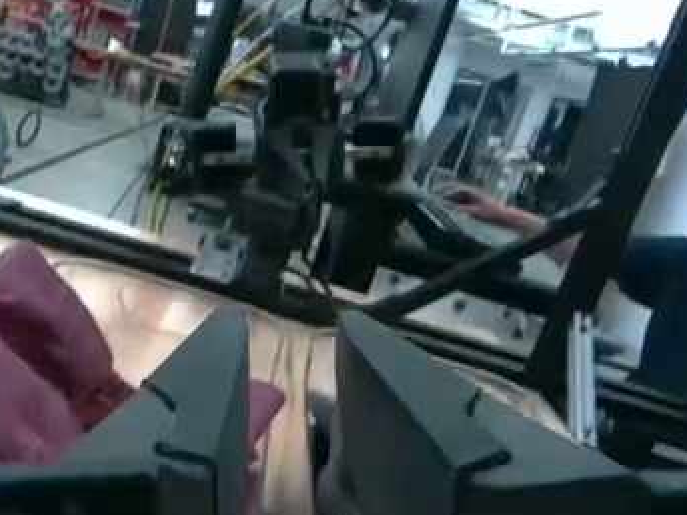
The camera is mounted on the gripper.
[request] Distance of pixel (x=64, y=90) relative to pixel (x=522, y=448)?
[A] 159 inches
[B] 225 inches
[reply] A
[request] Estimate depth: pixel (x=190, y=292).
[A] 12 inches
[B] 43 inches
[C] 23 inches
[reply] C
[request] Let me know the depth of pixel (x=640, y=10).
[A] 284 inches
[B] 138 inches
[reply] B
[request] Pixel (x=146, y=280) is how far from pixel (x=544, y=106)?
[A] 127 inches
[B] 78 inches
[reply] A
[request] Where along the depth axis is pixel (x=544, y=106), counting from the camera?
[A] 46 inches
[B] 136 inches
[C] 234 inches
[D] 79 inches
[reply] B
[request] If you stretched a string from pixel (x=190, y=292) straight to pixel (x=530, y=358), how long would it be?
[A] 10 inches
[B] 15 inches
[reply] B
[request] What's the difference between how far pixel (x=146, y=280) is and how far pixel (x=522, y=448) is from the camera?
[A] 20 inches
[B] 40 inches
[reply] A
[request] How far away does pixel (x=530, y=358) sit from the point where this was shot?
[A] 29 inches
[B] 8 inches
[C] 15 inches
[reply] A
